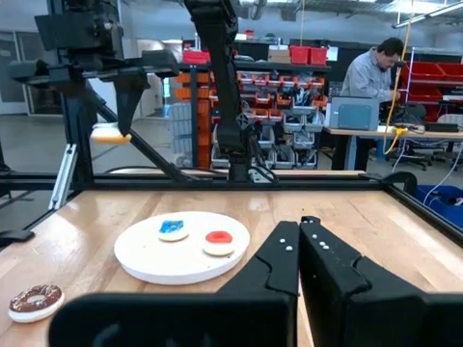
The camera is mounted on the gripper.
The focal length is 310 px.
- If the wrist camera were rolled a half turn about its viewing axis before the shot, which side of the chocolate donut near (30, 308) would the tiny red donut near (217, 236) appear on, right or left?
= left
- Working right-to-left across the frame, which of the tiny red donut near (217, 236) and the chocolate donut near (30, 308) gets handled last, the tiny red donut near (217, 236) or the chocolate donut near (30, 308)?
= the chocolate donut
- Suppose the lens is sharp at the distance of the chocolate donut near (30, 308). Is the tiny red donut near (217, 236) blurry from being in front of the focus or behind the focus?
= behind the focus
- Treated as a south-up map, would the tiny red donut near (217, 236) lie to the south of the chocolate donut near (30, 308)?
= yes
